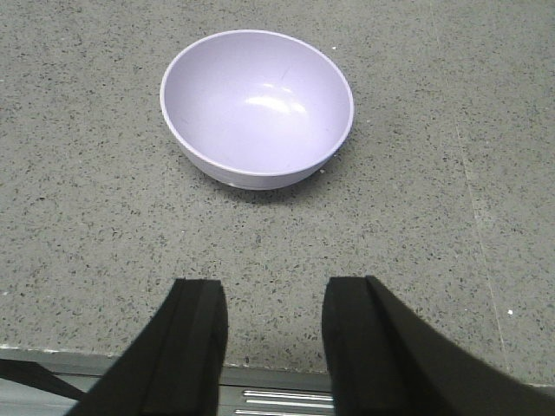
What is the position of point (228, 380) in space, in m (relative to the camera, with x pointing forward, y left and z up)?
(0.282, 0.031, -0.122)

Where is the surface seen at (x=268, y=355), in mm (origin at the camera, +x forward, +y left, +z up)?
(263, 5, -99)

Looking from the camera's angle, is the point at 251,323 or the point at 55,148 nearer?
the point at 251,323

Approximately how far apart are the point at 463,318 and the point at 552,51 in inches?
13.12

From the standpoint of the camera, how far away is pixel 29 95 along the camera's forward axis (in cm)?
34.2

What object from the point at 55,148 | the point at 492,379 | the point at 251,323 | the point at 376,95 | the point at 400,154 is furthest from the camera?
the point at 376,95

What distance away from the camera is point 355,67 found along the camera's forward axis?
40.7cm

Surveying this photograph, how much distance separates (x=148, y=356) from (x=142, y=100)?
306mm

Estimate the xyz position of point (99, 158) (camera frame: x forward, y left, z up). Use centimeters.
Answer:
(32.0, 13.2, 2.7)

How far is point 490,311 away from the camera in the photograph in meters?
0.295

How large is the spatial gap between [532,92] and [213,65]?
0.309 metres

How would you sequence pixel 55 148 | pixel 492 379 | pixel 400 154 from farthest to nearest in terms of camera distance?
pixel 400 154 > pixel 55 148 > pixel 492 379

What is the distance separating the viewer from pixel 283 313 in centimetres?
27.7

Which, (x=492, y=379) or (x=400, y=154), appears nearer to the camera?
(x=492, y=379)

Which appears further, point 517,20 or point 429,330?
point 517,20

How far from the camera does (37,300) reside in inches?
10.36

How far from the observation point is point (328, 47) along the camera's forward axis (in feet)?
1.365

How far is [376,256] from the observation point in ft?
1.003

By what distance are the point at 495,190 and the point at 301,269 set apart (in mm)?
179

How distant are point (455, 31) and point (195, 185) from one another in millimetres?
328

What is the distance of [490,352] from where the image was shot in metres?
0.280

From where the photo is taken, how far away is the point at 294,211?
316 mm

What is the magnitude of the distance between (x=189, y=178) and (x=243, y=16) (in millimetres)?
195
